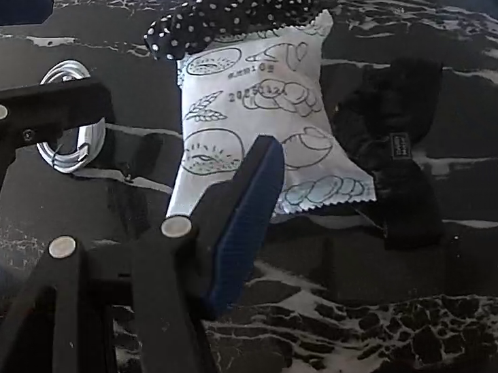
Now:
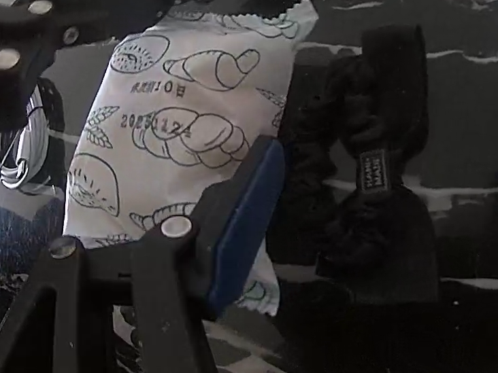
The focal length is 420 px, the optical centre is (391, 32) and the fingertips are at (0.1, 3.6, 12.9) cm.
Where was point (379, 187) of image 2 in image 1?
[404, 156]
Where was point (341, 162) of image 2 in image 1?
[375, 137]
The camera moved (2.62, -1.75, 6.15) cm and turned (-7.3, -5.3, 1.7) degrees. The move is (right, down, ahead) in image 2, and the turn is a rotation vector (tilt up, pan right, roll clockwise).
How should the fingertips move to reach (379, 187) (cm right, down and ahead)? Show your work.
In image 1: (404, 156)
Lens distortion: small
Corrected for the turn = (404, 156) rotated by (7.3, 5.3, -1.7) degrees = (445, 99)
Shift in y = 99 - 187 = -88 px
Pixels from centre = 99 - 32 = 67 px
Depth = (focal length · move down - pixels from centre · move ahead) / shift = (420 · (-1.75) - 67 · 6.15) / (-88) = (-735 - 412.05) / (-88) = -1147.05 / (-88) = 13.0 cm
Right of the camera ≈ -0.4 cm
Down from the camera ≈ 5.1 cm
From the fingertips = (right, down, depth) - fingertips = (-0.4, 5.1, 13.0) - (0.1, 3.6, 12.9) = (-0.5, 1.5, 0.1) cm
If I closed now, would that point be between the fingertips? maybe
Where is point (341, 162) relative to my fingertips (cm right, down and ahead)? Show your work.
In image 1: (375, 137)
Lens distortion: small
Corrected for the turn = (375, 137) rotated by (7.3, 5.3, -1.7) degrees = (416, 82)
Shift in y = 82 - 162 = -80 px
Pixels from centre = 82 - 32 = 50 px
Depth = (focal length · move down - pixels from centre · move ahead) / shift = (420 · (-1.75) - 50 · 6.15) / (-80) = (-735 - 307.5) / (-80) = -1042.5 / (-80) = 13.0 cm
Right of the camera ≈ -1.6 cm
Down from the camera ≈ 4.2 cm
From the fingertips = (right, down, depth) - fingertips = (-1.6, 4.2, 13.0) - (0.1, 3.6, 12.9) = (-1.7, 0.6, 0.1) cm
If I closed now, would that point be between the fingertips? yes
